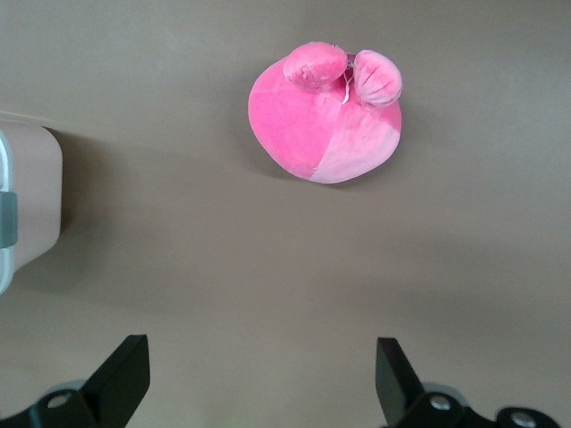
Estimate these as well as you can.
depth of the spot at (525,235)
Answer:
Roughly 0.548 meters
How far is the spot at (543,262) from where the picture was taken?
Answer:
Roughly 0.554 meters
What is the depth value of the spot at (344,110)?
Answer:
Roughly 0.388 meters
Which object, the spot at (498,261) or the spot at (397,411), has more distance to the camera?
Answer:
The spot at (498,261)
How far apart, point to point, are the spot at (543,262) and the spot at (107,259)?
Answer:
Roughly 0.653 meters
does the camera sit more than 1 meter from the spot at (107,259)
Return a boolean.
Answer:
False
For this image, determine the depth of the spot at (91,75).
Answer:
Roughly 0.543 meters
